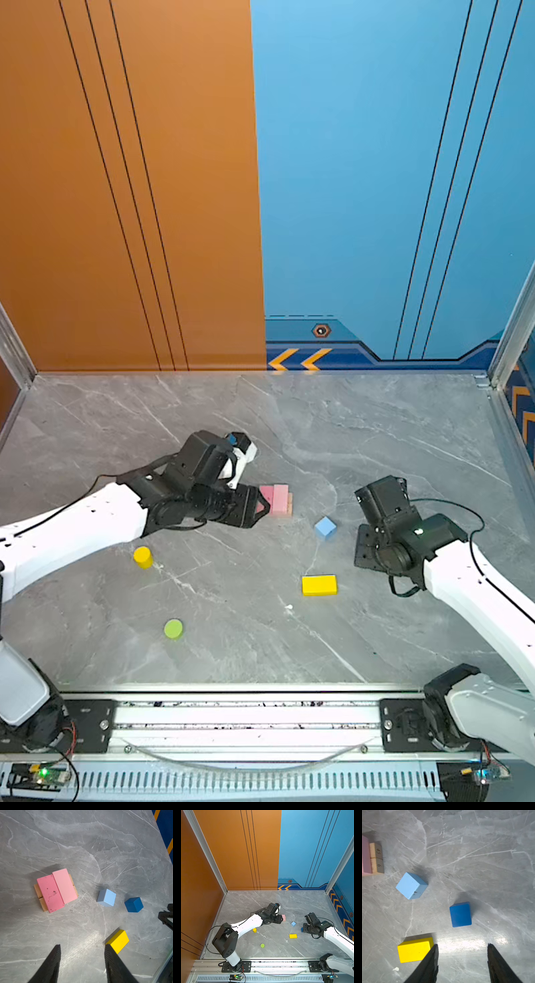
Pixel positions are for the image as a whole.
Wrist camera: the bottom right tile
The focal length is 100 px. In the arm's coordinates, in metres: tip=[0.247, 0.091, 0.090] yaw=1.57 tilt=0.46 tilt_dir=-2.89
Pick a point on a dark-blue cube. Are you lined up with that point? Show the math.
Dark-blue cube: pixel (460, 914)
Where the gripper would land: (467, 923)
Offset right in the picture ≈ -0.008 m
Offset up in the picture ≈ 0.021 m
Picture right, in the arm's axes = (cos(yaw), sin(yaw)) = (cos(1.57), sin(1.57)) = (0.001, 1.000)
Picture up, in the arm's axes = (-sin(yaw), cos(yaw)) = (-1.000, 0.001)
Move = offset right × picture right + offset up × picture up = -0.008 × (0.001, 1.000) + 0.021 × (-1.000, 0.001) = (-0.021, -0.008) m
Target = tip + move = (0.247, 0.091) + (-0.021, -0.008) = (0.226, 0.083) m
Length of the move = √((-0.021)² + (-0.008)²) = 0.022 m
Lined up (within 0.02 m)? 0.022 ≥ 0.02, so no
